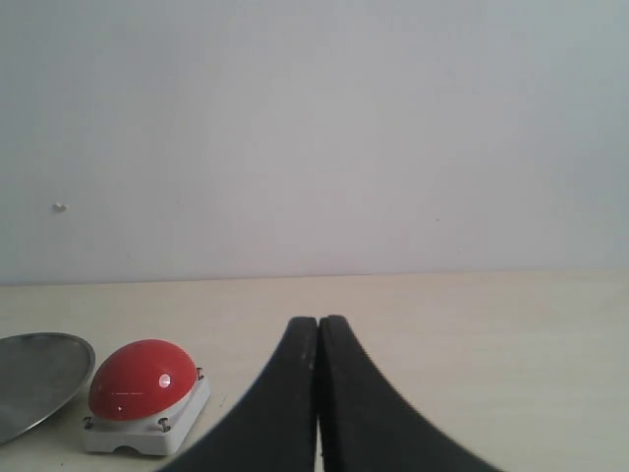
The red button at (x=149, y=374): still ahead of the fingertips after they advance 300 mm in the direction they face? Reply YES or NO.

NO

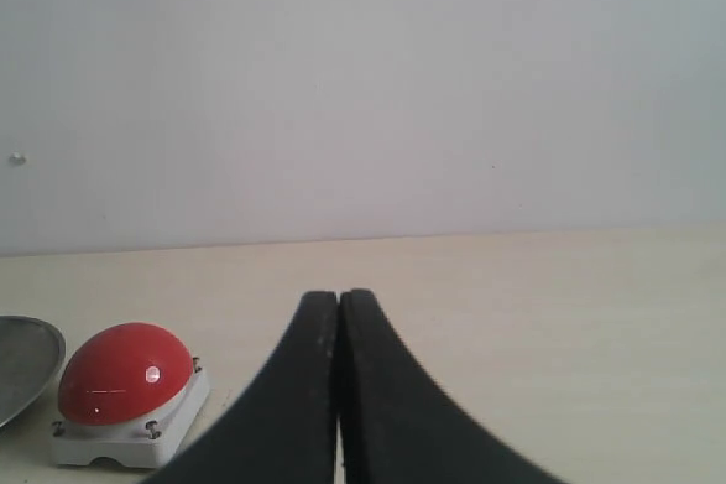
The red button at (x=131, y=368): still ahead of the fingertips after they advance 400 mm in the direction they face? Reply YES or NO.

NO

